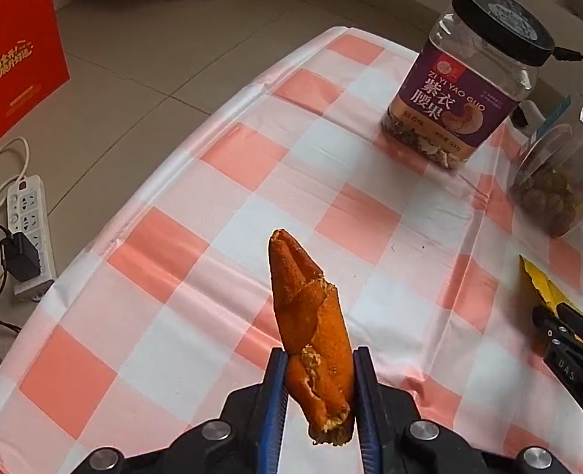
When you look at this picture and think about how far things are from the camera, which would you say is nearer, the orange peel near 310,347 or the checked tablecloth near 183,305?
A. the checked tablecloth
B. the orange peel
B
How far from the camera would you say the point at 473,100 is?
A. 0.271 metres
B. 0.799 metres
C. 0.465 metres
D. 1.373 metres
A
Which one's further back, the point at 181,243 or the point at 325,434?
A. the point at 181,243
B. the point at 325,434
A
Distance from camera to the point at 556,314 minus distance to the point at 46,447: what is it?
A. 0.036 metres
B. 0.092 metres
C. 0.058 metres
D. 0.023 metres
B
How much distance separates the camera from the point at 506,76?
A. 0.390 metres
B. 0.634 metres
C. 0.240 metres
D. 0.148 metres
C
